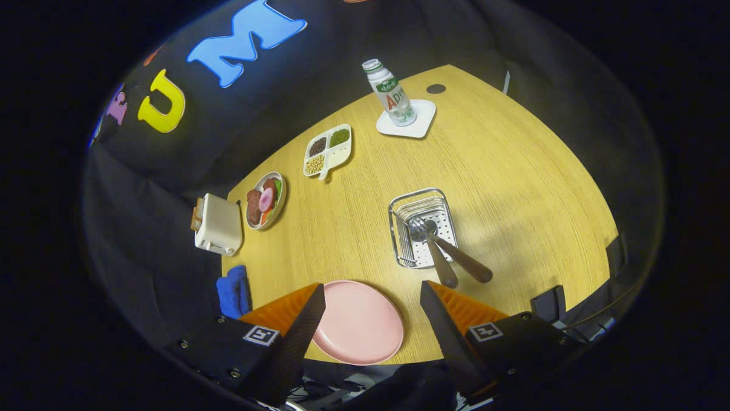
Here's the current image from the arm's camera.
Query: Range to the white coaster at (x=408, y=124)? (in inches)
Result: Approximately 16.6in.
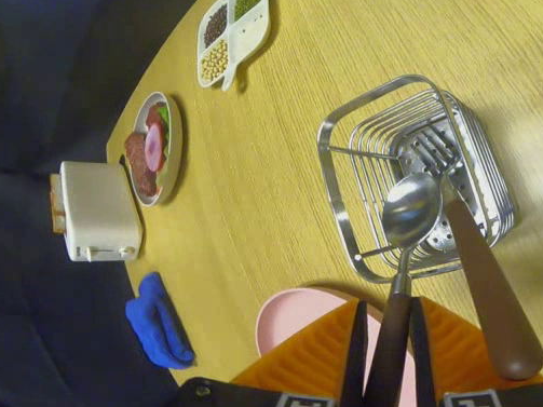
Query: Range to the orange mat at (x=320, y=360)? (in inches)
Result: Approximately 4.1in.
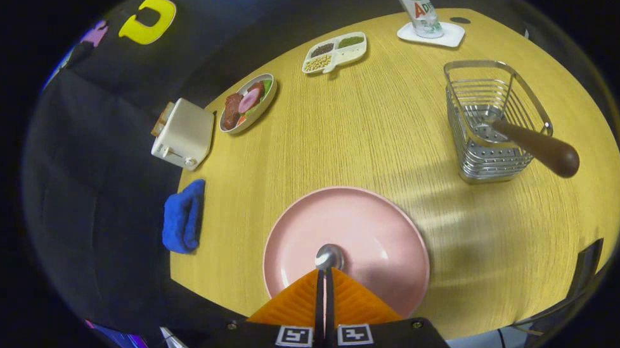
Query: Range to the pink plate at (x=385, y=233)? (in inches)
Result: Approximately 7.3in.
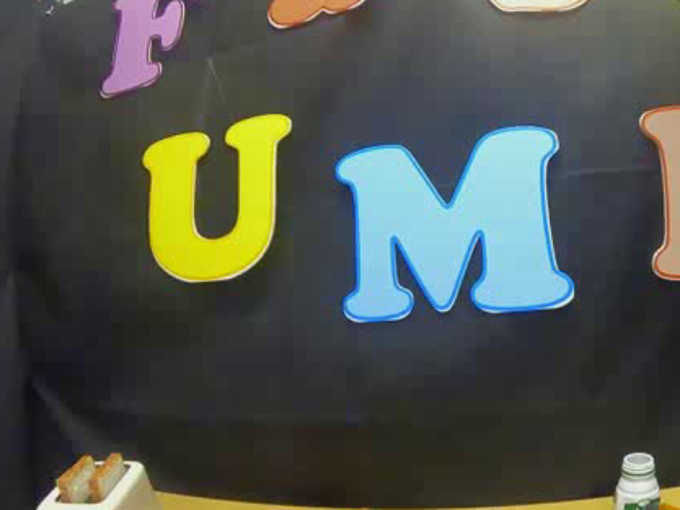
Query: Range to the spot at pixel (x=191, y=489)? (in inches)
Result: Approximately 36.6in.
